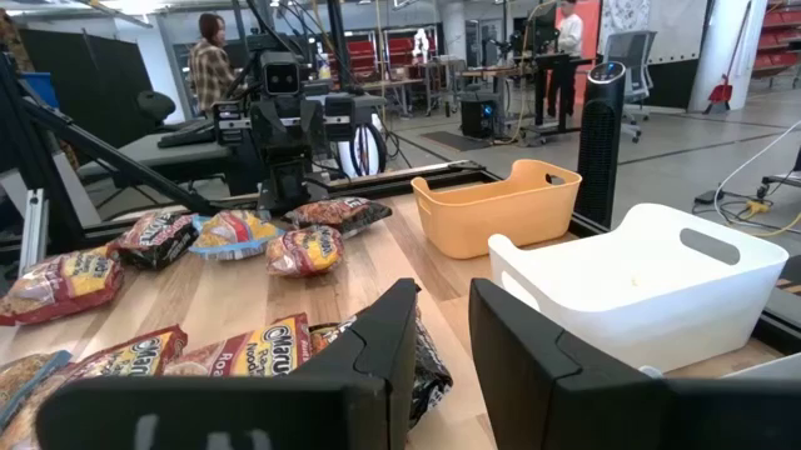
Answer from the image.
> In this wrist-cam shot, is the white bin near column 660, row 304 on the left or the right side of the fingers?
right
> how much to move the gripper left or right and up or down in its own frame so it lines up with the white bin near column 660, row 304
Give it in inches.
right: 6.5 inches, down: 3.6 inches
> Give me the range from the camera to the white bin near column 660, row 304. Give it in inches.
about 11.0 inches
